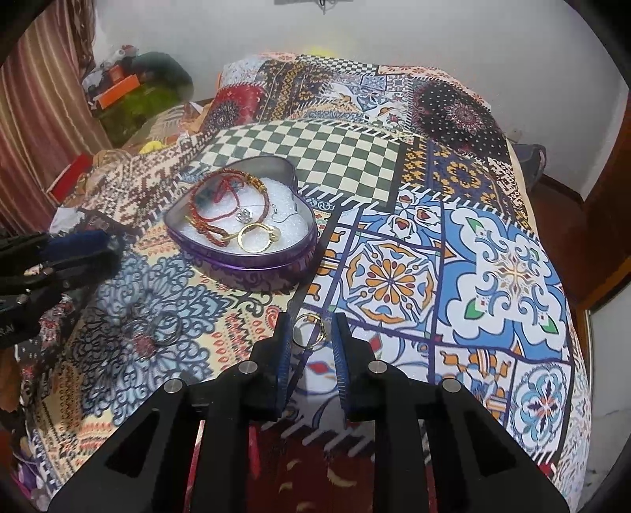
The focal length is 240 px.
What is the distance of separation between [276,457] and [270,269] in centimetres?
9.5

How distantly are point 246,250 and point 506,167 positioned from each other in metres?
0.540

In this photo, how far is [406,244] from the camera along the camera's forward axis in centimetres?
16.4

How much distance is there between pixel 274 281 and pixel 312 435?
87 mm

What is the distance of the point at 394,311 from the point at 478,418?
90 mm

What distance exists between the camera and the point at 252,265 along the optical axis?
127 mm

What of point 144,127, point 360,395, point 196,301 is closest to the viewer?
point 360,395

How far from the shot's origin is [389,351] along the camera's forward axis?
12.2 centimetres

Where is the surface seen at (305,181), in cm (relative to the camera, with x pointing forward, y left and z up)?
(20.6, 0.2, 6.9)

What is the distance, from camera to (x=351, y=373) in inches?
3.02

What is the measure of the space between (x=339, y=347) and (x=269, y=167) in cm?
14.4

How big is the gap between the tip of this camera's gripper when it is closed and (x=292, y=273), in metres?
0.033

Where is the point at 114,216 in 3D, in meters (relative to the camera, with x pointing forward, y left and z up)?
(0.212, 0.221, 0.051)

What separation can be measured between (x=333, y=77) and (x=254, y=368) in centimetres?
67.0

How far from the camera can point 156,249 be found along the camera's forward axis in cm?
16.4

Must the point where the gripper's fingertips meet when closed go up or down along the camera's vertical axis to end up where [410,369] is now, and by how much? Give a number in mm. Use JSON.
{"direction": "down", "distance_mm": 21}

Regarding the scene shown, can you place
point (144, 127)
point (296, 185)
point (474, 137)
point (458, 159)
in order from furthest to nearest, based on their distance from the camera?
point (144, 127), point (474, 137), point (458, 159), point (296, 185)

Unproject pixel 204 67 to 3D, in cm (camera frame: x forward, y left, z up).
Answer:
(110.8, 66.8, 126.0)

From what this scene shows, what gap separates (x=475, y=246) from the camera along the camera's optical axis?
0.512ft

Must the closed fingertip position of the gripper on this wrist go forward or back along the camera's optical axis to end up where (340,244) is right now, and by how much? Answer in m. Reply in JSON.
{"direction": "forward", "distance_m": 0.037}

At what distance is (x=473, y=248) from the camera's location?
156mm

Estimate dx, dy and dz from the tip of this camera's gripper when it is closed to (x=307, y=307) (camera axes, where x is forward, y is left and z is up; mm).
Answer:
(11, 1, 10)

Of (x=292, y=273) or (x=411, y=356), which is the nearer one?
(x=411, y=356)

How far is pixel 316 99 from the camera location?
42.7 centimetres

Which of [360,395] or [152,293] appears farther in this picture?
[152,293]

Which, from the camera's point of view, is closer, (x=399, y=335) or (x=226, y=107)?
(x=399, y=335)

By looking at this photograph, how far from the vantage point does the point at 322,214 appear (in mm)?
185
